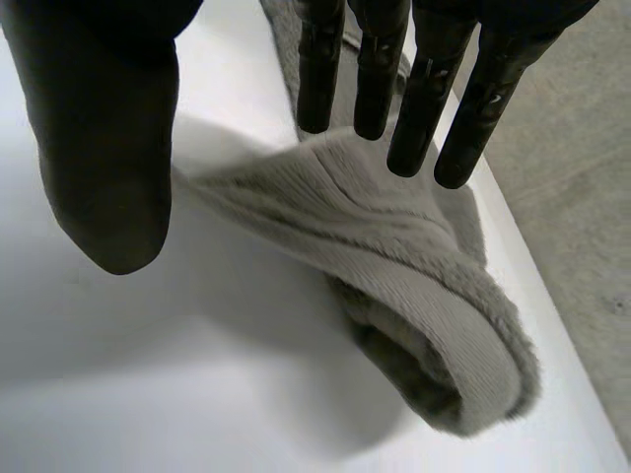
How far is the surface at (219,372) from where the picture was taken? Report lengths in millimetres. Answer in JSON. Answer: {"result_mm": 207}
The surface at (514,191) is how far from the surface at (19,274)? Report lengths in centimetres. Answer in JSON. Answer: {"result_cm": 70}
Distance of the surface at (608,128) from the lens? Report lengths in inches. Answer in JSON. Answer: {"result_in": 23}
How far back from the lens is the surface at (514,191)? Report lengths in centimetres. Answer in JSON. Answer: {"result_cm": 67}
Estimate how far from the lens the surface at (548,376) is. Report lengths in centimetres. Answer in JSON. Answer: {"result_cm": 47}
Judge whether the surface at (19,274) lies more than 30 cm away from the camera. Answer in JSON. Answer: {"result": false}
